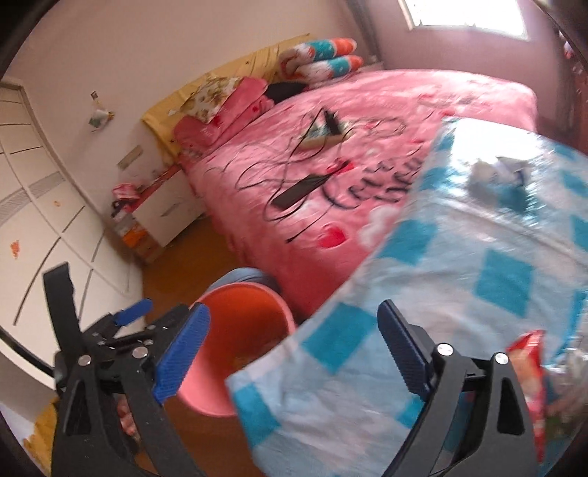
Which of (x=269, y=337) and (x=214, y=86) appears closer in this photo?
(x=269, y=337)

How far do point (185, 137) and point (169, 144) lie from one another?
0.277m

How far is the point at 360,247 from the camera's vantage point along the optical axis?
324 millimetres

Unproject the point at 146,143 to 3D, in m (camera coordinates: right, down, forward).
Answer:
(-1.262, -0.839, 1.470)

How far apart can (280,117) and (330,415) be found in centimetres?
136.4

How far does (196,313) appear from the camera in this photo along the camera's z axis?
0.316 feet

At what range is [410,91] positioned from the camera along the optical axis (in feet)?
2.541

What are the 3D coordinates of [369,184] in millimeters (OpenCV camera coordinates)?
(152, -120, 438)

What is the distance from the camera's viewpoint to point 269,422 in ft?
0.428

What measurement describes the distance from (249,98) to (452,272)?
5.248ft

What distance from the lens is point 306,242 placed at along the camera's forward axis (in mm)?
380

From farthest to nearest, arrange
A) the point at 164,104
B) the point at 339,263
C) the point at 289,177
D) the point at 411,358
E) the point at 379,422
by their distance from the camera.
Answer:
the point at 164,104 → the point at 289,177 → the point at 339,263 → the point at 379,422 → the point at 411,358

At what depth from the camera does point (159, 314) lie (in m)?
1.185

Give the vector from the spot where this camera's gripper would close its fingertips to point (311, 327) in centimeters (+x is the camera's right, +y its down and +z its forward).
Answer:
(1.3, 4.4, 7.3)

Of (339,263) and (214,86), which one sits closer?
(339,263)

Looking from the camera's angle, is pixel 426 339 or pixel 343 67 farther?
pixel 343 67

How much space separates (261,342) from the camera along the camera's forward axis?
0.398 m

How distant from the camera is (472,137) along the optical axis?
0.855ft

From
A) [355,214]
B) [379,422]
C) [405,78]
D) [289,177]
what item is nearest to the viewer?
[379,422]

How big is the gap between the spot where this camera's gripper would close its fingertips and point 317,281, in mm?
213

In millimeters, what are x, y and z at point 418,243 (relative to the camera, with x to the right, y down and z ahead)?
(115, 1, 191)

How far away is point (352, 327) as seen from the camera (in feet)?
0.549

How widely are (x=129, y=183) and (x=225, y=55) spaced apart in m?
1.428

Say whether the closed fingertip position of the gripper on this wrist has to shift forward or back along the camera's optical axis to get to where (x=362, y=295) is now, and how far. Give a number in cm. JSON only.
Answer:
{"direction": "forward", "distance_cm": 5.6}

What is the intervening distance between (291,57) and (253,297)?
1.969m

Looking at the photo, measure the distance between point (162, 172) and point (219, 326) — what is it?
1.825 metres

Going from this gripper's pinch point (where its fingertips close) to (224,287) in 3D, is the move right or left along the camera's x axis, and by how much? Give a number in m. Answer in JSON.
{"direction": "left", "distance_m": 0.115}
